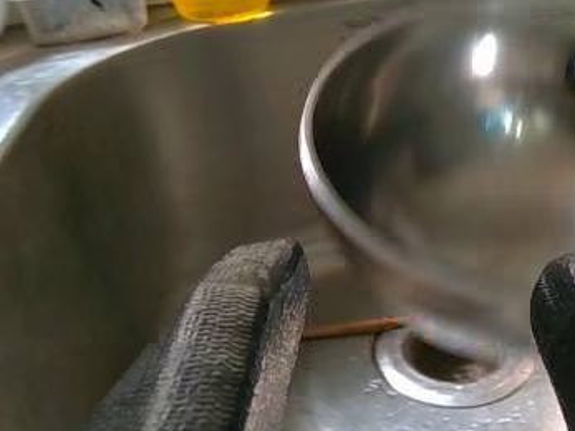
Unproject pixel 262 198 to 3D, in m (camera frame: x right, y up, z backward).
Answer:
(-0.018, 0.013, -0.504)

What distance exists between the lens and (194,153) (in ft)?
1.52

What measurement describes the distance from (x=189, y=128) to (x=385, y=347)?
195 mm

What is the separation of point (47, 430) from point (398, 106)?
17.6 centimetres

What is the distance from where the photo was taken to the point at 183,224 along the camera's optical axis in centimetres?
45.9

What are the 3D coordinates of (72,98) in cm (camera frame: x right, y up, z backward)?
(-11.4, 6.3, -37.9)

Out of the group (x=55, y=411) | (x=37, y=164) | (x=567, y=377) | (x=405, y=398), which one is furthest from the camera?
(x=405, y=398)

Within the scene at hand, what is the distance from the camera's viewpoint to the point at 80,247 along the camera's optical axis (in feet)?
1.14

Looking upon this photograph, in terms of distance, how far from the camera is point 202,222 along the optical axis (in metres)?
0.47

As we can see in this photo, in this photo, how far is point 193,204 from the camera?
46.5 centimetres

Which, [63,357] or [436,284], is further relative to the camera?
[63,357]

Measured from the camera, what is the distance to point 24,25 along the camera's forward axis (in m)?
0.46

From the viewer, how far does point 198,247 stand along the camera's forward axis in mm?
471

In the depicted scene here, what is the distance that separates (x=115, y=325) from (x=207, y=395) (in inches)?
12.43

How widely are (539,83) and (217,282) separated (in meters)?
0.23

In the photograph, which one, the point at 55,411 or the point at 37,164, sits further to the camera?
the point at 37,164

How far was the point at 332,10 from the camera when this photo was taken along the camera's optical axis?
48.2 cm

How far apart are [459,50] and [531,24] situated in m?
0.03

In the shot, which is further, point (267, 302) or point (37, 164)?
point (37, 164)

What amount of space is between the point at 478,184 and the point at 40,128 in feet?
0.69

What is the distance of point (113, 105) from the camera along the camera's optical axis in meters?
0.41

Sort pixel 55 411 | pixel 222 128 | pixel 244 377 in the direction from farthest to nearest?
pixel 222 128, pixel 55 411, pixel 244 377

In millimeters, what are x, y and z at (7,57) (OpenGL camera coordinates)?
(-167, 96, -431)
